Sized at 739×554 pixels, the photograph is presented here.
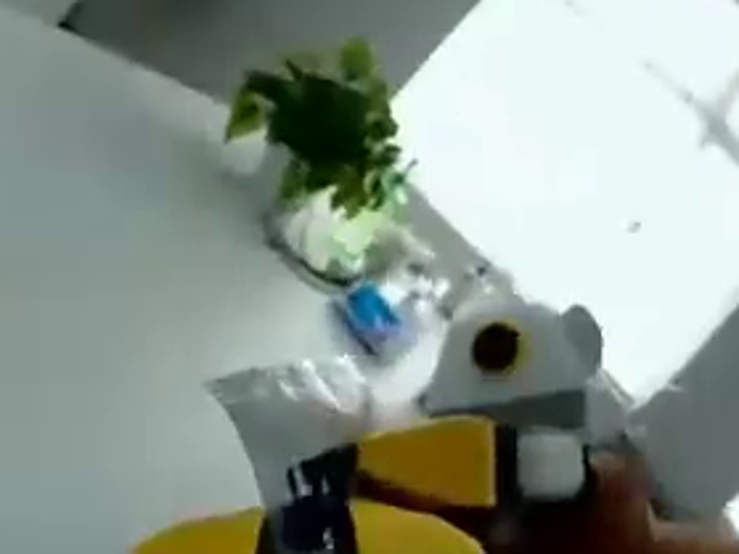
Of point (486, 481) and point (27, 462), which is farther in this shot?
point (27, 462)

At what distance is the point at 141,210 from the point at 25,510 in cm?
49.7

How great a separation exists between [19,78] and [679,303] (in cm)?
240.6

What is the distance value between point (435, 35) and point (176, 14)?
1556mm

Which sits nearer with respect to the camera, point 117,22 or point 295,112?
point 295,112

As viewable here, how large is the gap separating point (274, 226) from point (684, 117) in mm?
2039

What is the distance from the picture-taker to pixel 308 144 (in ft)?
3.497

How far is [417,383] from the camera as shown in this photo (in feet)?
3.180

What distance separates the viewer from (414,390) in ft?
3.065

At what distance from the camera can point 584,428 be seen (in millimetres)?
229

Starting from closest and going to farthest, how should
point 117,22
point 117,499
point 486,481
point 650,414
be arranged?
1. point 486,481
2. point 117,499
3. point 650,414
4. point 117,22

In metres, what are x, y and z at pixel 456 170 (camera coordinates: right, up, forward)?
(0.401, 0.477, 2.509)

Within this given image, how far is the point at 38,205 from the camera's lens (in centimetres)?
52.5

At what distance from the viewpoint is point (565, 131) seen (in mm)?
2345

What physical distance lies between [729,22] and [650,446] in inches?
76.93

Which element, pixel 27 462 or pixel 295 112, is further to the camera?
pixel 295 112

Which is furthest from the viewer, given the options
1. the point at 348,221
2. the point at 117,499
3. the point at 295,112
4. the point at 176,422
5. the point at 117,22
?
the point at 117,22

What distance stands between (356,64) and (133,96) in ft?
1.526

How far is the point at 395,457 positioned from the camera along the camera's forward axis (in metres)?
0.135

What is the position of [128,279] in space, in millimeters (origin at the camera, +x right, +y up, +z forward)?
(-254, -4, 558)

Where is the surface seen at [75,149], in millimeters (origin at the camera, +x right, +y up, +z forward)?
(-400, 173, 682)

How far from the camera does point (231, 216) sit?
37.33 inches

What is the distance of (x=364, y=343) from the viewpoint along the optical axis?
3.051ft
